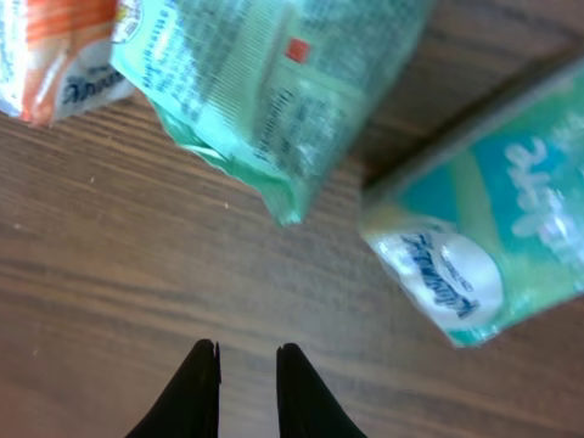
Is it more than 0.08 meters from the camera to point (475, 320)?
Yes.
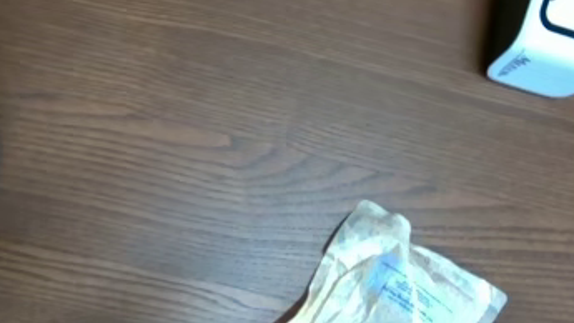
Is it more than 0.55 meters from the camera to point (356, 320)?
No.
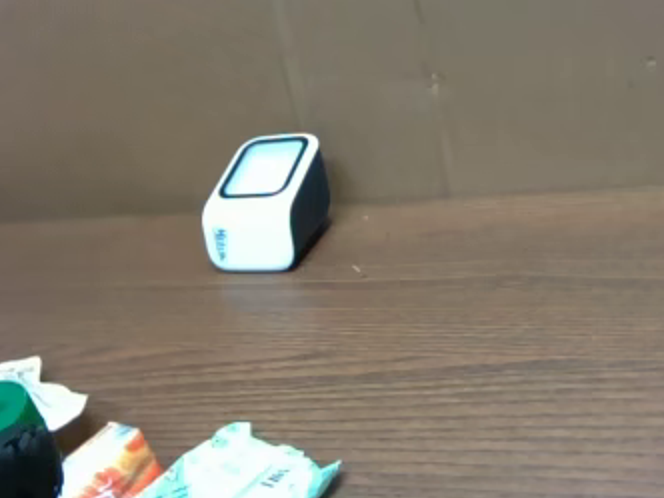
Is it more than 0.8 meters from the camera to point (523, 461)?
No.
